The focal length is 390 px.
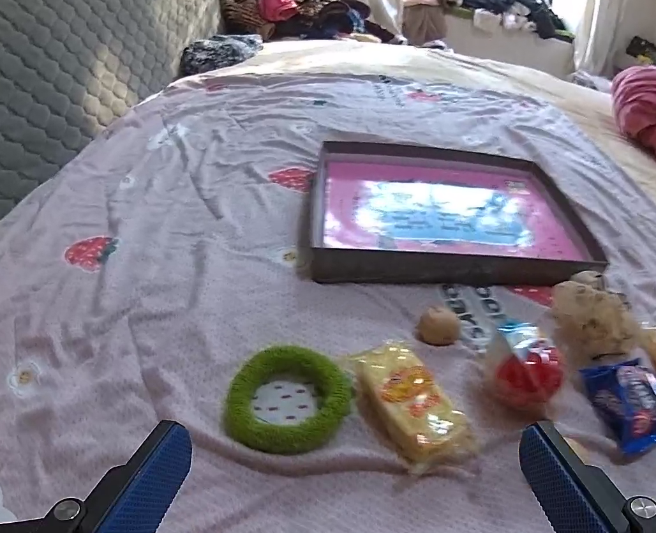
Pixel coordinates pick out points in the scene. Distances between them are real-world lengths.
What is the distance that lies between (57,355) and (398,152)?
45.9cm

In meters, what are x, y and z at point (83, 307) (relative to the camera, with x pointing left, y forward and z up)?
(0.219, 0.301, -0.030)

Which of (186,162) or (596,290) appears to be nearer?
(596,290)

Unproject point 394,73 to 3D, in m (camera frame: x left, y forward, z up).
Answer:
(-0.182, 1.040, 0.566)

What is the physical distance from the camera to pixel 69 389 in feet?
0.784

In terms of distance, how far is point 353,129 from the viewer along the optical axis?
23.52 inches

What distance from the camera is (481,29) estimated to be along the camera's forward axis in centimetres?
233.4

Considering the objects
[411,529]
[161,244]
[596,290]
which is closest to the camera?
[411,529]

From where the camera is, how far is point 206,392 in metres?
0.246

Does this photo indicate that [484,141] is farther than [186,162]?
Yes

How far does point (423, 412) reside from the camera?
21.6 cm

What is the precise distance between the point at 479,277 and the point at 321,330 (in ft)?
0.516

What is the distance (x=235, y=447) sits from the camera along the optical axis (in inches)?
8.36

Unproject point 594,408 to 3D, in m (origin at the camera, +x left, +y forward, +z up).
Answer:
(-0.195, 0.227, -0.100)

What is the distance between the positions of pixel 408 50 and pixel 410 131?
106.8 centimetres

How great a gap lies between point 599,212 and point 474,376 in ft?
1.240

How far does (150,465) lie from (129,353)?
8.40 inches

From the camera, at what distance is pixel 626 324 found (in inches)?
9.27

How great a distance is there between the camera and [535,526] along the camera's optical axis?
0.165 metres

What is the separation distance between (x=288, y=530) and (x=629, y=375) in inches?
10.19

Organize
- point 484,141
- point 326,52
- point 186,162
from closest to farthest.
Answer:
point 186,162
point 484,141
point 326,52

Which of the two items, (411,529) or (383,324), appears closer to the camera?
(411,529)

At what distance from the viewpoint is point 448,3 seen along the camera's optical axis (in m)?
2.243
